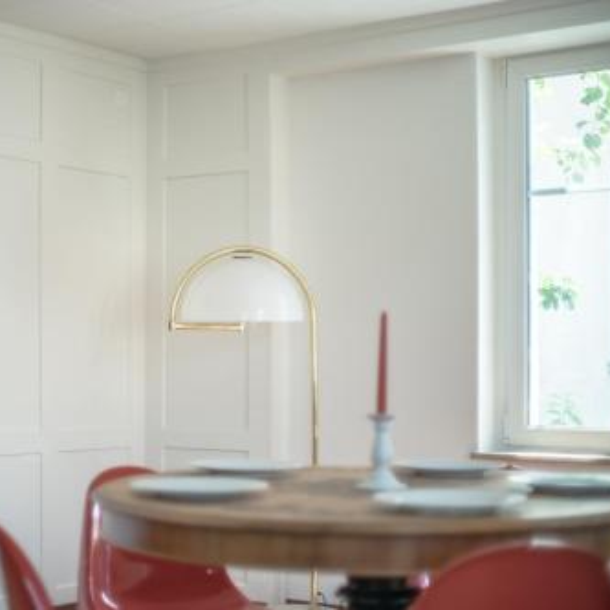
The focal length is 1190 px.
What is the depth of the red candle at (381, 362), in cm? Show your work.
Opposite edges: (382, 311), (382, 415)
True size ≈ 22.2 cm
Size in the image = 415 - 311 = 104 px
Depth = focal length · true size / size in the image = 1190 · 22.2 / 104 = 254.0 cm
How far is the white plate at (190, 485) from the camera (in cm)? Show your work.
Opposite edges: (128, 486), (267, 489)
True size ≈ 29.8 cm
Size in the image = √((267 - 128)² + (489 - 486)²) = 139 px
Depth = focal length · true size / size in the image = 1190 · 29.8 / 139 = 255.1 cm
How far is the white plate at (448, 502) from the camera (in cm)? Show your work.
Opposite edges: (373, 500), (524, 500)
True size ≈ 29.6 cm
Size in the image = 524 - 373 = 151 px
Depth = focal length · true size / size in the image = 1190 · 29.6 / 151 = 233.3 cm
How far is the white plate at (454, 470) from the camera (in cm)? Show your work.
Opposite edges: (394, 467), (500, 469)
True size ≈ 27.1 cm
Size in the image = √((500 - 394)² + (469 - 467)²) = 106 px
Depth = focal length · true size / size in the image = 1190 · 27.1 / 106 = 304.2 cm
